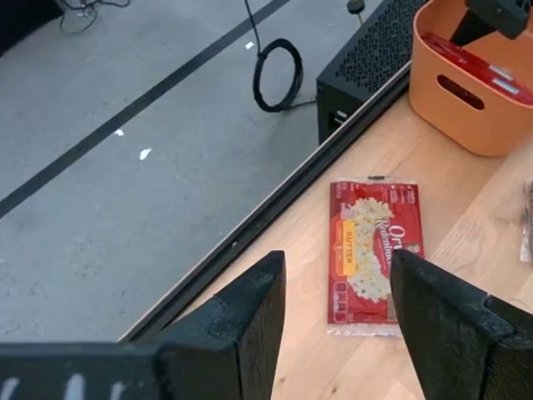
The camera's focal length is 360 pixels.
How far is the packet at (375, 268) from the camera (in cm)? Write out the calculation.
Physical size ≈ 17.5 cm
Edges: (374, 335), (377, 177)
Apparent size = √((377 − 374)² + (335 − 177)²) = 158 px
Distance from the camera = focal length × physical size ÷ apparent size = 360 × 17.5 ÷ 158 = 39.9 cm
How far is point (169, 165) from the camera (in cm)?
144.7
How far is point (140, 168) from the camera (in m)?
1.449
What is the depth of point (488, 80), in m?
0.372
